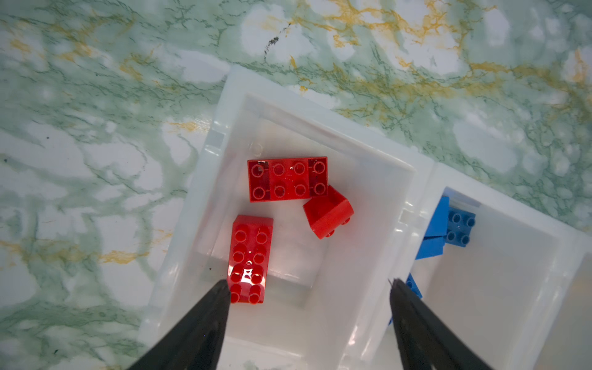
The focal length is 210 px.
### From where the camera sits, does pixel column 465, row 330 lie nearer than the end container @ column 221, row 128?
no

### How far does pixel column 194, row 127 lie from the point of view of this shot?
17.2 cm

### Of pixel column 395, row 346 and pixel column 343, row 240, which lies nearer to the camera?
pixel column 343, row 240

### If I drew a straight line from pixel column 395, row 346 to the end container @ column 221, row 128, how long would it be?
24.5 cm

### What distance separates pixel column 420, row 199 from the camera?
12.1 cm

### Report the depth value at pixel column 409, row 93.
19.6 cm

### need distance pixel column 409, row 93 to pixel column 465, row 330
20.0 cm

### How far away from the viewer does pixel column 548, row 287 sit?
14.3 cm

